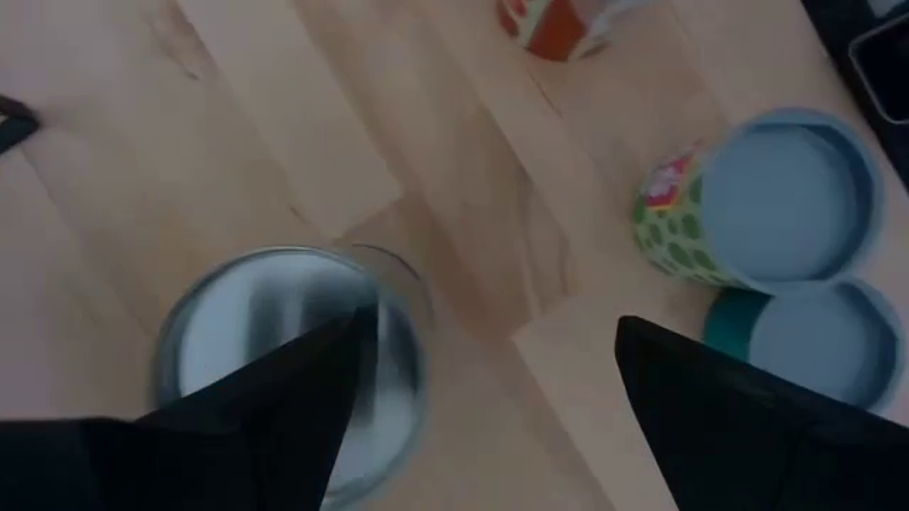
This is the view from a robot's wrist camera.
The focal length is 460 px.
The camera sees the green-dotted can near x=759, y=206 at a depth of 6.3 inches.
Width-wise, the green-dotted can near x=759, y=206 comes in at 2.2 inches.
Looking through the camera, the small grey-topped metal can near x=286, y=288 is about 4.3 inches away.
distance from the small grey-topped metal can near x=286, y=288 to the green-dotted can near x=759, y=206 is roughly 6.2 inches
